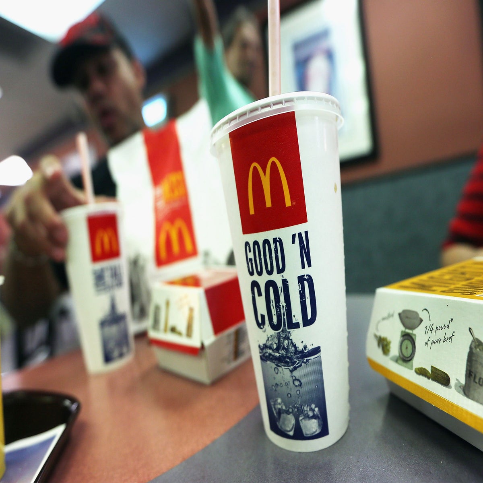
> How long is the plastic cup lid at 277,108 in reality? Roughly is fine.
Around 8 centimeters
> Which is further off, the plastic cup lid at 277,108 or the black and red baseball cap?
The black and red baseball cap
